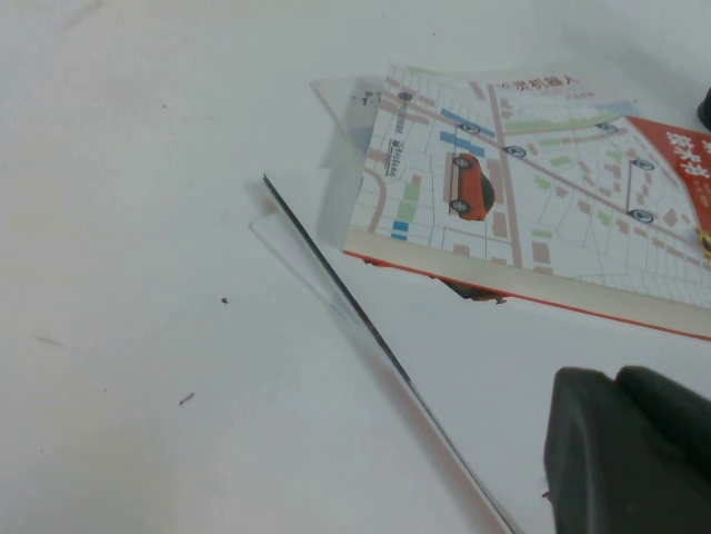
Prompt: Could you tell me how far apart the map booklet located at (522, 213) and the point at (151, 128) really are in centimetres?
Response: 22.0 centimeters

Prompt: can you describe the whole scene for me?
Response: a white, slightly marked surface takes up most of the view, with a thick printed book or booklet at the upper right. a long thin strip lies diagonally near the middle, dark at one end and pale at the other. dark gripper parts poke in at the lower right.

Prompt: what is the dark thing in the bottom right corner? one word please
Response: gripper

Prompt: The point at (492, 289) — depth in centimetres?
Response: 33.3 centimeters

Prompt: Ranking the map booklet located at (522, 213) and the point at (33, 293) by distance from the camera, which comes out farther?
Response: the map booklet located at (522, 213)

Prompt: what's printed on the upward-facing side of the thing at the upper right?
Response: it has a street map style drawing with a red car and some small wheel shapes on it.

